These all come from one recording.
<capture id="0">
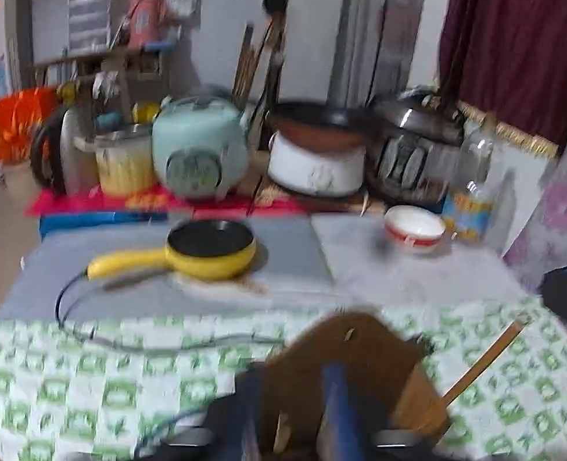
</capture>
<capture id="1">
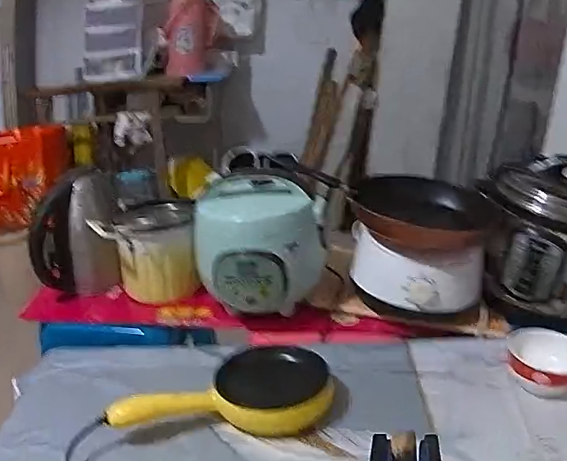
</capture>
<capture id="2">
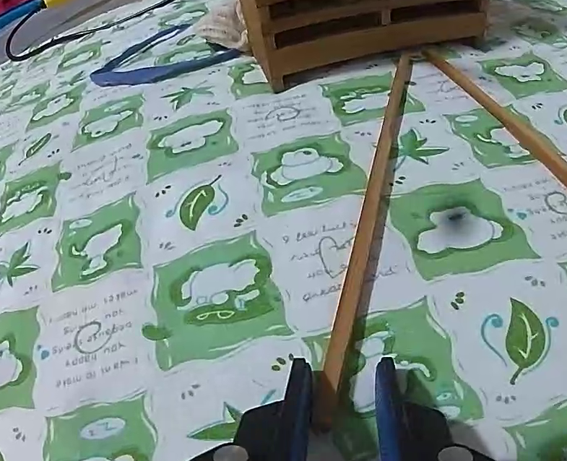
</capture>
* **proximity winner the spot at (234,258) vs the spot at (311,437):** The spot at (311,437)
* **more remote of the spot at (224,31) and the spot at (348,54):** The spot at (224,31)
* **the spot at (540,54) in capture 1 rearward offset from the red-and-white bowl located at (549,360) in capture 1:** 143.1 cm
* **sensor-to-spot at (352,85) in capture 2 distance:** 22.9 cm
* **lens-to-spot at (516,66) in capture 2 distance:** 22.3 cm
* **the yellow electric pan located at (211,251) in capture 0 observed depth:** 56.2 cm
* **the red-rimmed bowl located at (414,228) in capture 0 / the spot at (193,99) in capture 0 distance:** 54.7 cm
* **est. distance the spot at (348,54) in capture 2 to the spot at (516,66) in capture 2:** 10.0 cm
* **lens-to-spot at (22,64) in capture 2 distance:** 38.2 cm
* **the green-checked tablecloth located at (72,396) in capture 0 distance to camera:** 33.2 cm
